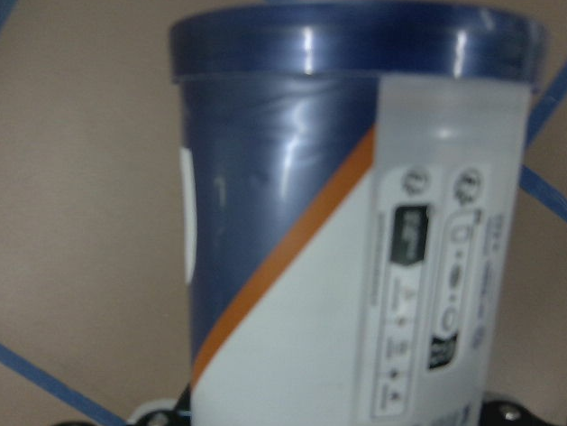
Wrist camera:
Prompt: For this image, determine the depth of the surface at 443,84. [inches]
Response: 2.9 in.

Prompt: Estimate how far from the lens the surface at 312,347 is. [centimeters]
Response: 8.4 cm.

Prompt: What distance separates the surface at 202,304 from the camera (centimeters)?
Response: 9.5 cm.

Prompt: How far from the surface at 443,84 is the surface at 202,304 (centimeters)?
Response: 6.7 cm.

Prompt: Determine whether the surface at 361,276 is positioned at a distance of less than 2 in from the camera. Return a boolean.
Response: False

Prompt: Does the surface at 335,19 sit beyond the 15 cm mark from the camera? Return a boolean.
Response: False

